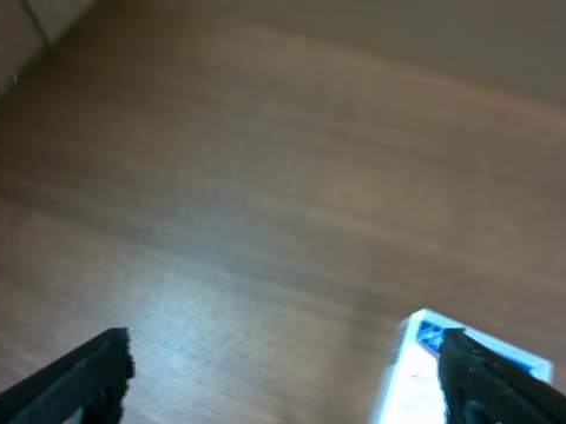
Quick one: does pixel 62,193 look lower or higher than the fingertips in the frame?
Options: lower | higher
higher
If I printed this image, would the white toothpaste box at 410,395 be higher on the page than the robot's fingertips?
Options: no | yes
no
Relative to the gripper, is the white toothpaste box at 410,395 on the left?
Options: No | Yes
No
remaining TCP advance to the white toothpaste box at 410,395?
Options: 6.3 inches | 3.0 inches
3.0 inches
